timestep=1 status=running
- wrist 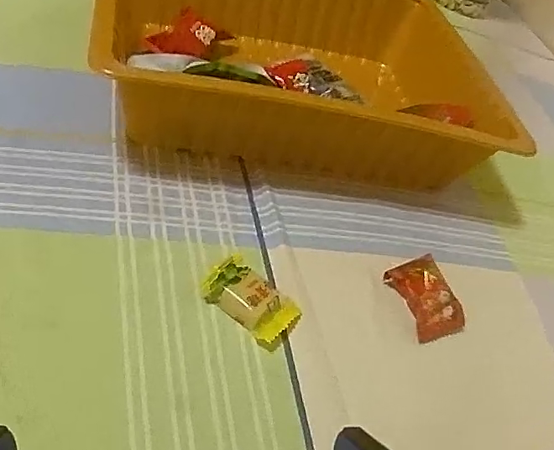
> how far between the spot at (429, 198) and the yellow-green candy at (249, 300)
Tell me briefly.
roughly 6.9 in
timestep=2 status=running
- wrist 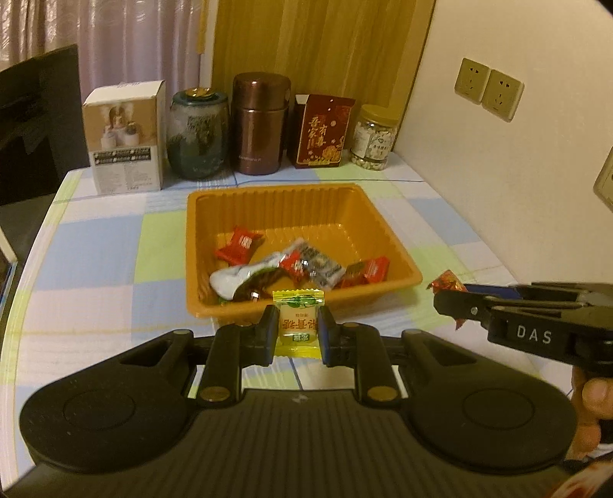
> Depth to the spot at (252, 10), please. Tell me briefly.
Roughly 16.1 in.
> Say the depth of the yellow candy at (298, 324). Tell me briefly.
5.9 in or so.
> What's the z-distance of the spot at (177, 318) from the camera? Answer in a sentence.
The depth is 12.1 in.
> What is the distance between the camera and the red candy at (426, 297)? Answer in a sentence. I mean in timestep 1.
Its depth is about 12.6 in.
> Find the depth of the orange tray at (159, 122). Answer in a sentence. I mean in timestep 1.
It's 13.4 in away.
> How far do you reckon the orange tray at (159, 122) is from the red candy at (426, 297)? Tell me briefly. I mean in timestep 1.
Estimated: 6.8 in.
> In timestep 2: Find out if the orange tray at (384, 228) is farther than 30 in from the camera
No.
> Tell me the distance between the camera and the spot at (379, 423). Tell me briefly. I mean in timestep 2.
2.0 in or so.
